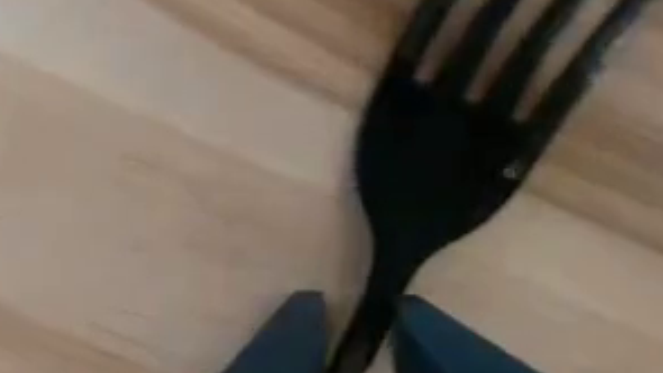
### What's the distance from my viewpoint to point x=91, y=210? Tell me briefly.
Close to 9.8 cm.

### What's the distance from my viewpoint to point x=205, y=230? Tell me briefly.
Close to 9.9 cm.

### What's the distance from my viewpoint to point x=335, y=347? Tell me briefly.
Close to 10.7 cm.

